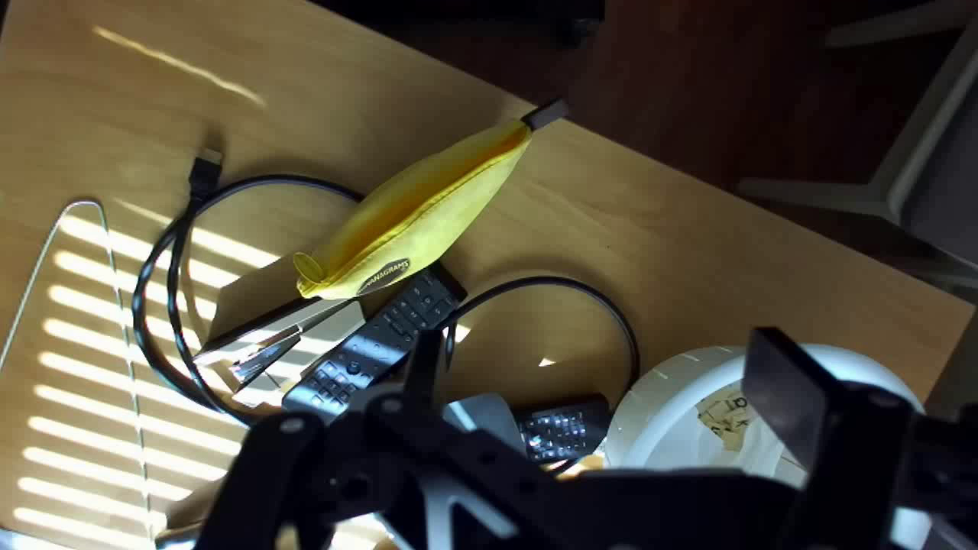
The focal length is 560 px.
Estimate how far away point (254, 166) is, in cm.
45.6
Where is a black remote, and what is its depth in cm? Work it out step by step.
Location: (368, 354)
Endpoints: (357, 330), (391, 369)
Apparent size = √((391 - 357)² + (369 - 330)²) = 52 px
Real size ≈ 4.5 cm
Depth = focal length × real size / apparent size = 560 × 4.5 / 52 = 48.5 cm
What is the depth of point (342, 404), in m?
0.483
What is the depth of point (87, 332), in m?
0.463
